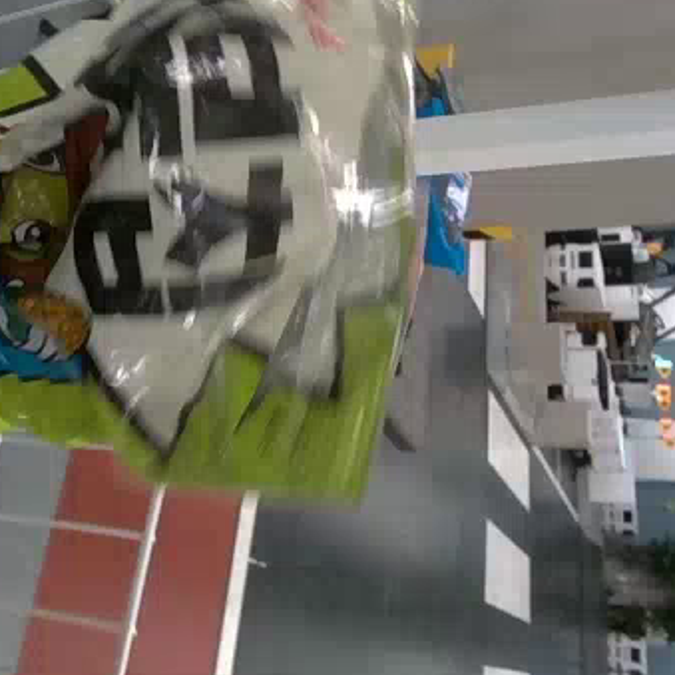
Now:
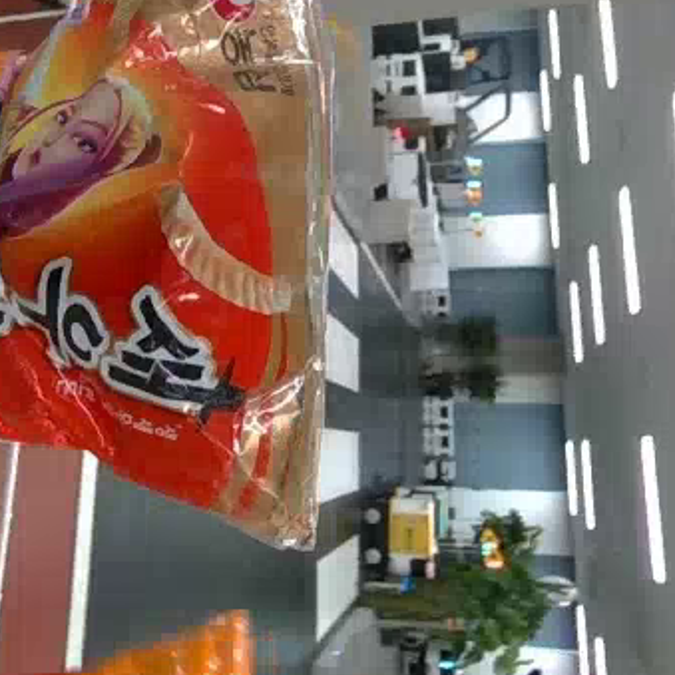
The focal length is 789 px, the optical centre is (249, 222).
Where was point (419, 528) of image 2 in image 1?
out of view
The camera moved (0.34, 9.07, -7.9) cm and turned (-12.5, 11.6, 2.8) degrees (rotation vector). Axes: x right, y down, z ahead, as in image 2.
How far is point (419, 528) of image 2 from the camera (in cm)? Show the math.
Same point in image 1: out of view, so can't triangulate
Depth ≈ 679.0 cm
